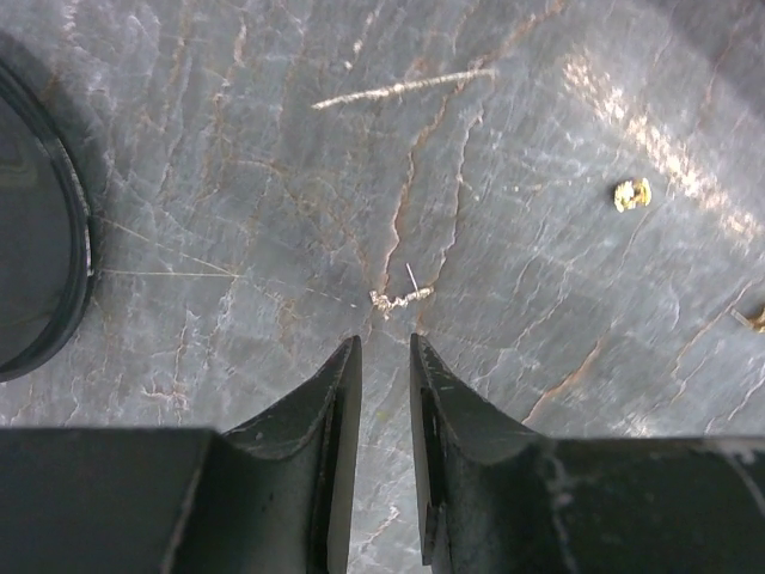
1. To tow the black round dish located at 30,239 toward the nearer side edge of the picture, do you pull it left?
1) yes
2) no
1
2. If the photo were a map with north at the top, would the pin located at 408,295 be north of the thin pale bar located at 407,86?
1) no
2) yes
1
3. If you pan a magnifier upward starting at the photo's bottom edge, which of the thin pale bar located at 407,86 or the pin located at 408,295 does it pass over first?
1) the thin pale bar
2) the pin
2
